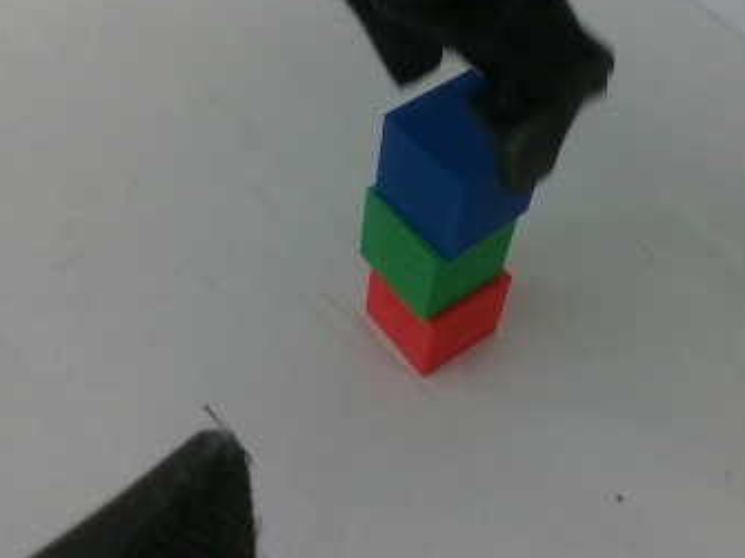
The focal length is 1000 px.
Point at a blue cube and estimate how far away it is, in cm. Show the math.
Pixel: (436, 176)
Edge pixels: (412, 100), (481, 239)
Span in pixels = sqrt((481 - 412)**2 + (239 - 100)**2) = 155 px
Real span ~ 6.7 cm
Distance = focal length * real span / span in pixels = 1000 * 6.7 / 155 = 43.2 cm
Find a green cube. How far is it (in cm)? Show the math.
Pixel: (432, 279)
Edge pixels: (361, 244), (492, 277)
Span in pixels = sqrt((492 - 361)**2 + (277 - 244)**2) = 135 px
Real span ~ 6.5 cm
Distance = focal length * real span / span in pixels = 1000 * 6.5 / 135 = 48.1 cm
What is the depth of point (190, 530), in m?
0.094
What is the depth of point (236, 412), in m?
0.479
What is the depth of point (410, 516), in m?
0.463
